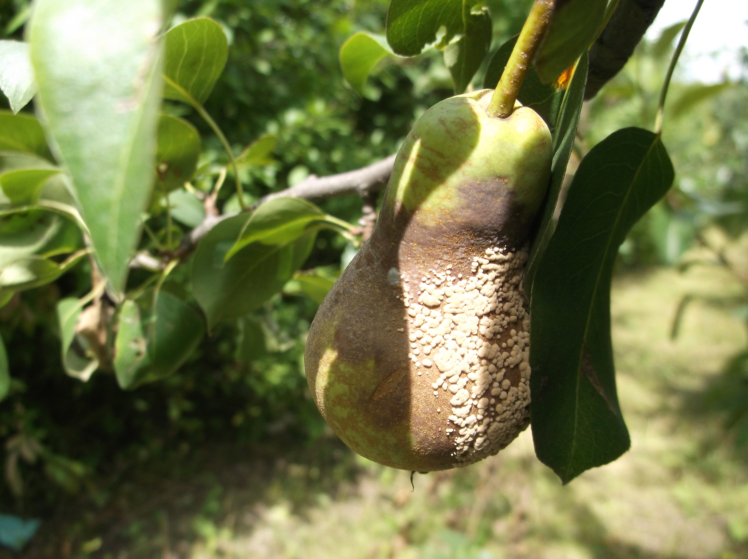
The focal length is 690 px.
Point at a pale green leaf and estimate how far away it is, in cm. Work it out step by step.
Position in the image: (194, 59)
Opposite edges: (182, 100), (206, 17)
Size in the image = sqrt((206 - 182)^2 + (100 - 17)^2) = 86 px
Real size ≈ 2.6 cm
Depth = focal length * real size / size in the image = 690 * 2.6 / 86 = 20.9 cm
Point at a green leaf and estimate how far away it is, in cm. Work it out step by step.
Position in the image: (586, 304)
Opposite edges: (559, 475), (619, 131)
Size in the image = sqrt((619 - 559)^2 + (475 - 131)^2) = 349 px
Real size ≈ 8.9 cm
Depth = focal length * real size / size in the image = 690 * 8.9 / 349 = 17.6 cm
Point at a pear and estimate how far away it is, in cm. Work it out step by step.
Position in the image: (437, 296)
Opposite edges: (392, 464), (491, 90)
Size in the image = sqrt((491 - 392)^2 + (464 - 90)^2) = 387 px
Real size ≈ 9.0 cm
Depth = focal length * real size / size in the image = 690 * 9.0 / 387 = 16.0 cm
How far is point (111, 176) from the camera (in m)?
0.098
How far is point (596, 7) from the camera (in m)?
0.131
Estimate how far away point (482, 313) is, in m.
0.162
